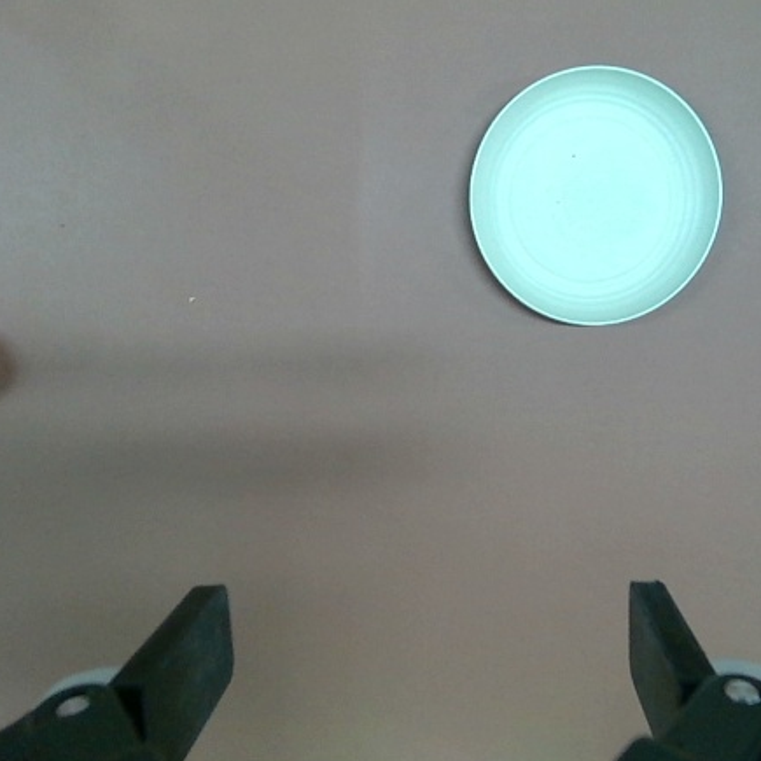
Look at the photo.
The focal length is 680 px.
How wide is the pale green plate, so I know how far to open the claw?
0.226 m

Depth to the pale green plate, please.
0.618 m

